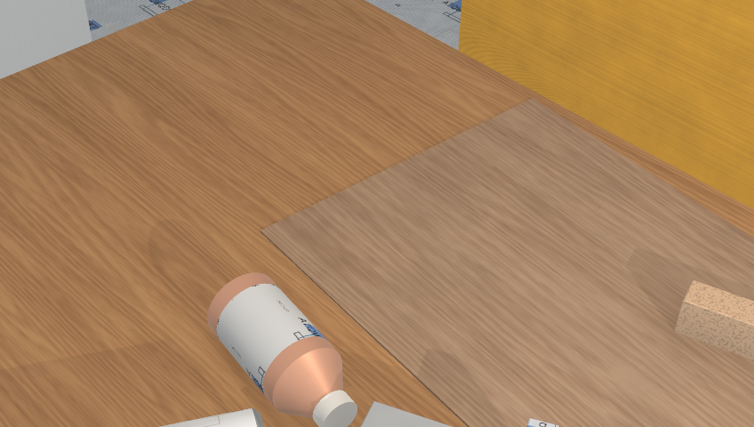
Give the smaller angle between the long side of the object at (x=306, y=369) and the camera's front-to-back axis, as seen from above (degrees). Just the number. 36
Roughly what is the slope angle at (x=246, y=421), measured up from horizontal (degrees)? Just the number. 12
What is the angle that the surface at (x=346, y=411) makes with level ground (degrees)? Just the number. 90
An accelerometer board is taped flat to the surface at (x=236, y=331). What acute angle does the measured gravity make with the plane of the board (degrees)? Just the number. 34
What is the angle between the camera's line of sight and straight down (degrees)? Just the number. 50
